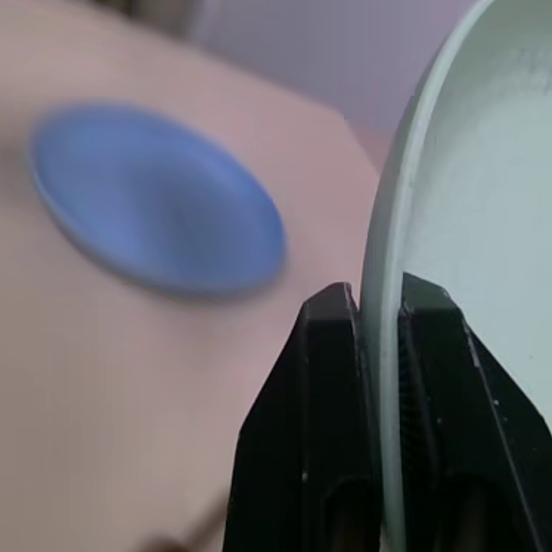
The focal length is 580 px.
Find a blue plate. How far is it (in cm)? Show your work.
Pixel: (151, 198)
Edges: (32, 140), (282, 265)
Apparent size = sqrt((282 - 32)^2 + (265 - 140)^2) = 280 px
Real size: about 19.9 cm
Distance from the camera = focal length * real size / apparent size = 580 * 19.9 / 280 = 41.2 cm
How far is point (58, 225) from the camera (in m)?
0.370
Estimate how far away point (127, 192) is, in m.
0.425
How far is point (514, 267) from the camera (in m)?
0.133
